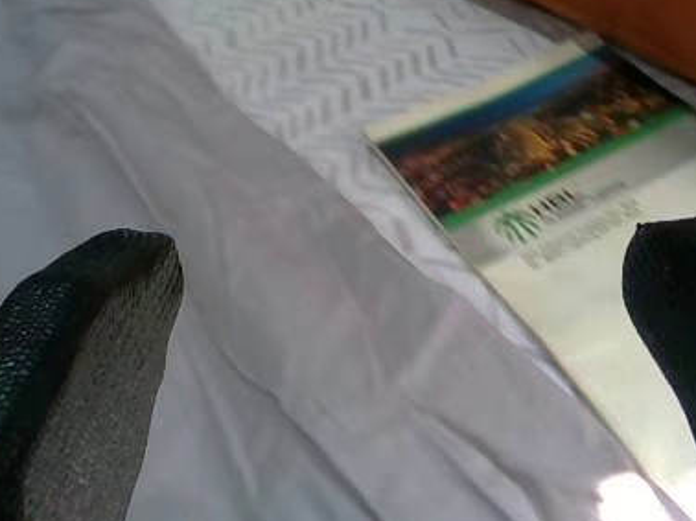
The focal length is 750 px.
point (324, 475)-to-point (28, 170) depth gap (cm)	18.0
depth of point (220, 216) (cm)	42.8
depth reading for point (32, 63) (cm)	57.9
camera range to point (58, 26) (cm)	60.1
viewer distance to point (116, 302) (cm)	8.0
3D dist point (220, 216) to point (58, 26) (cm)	29.2
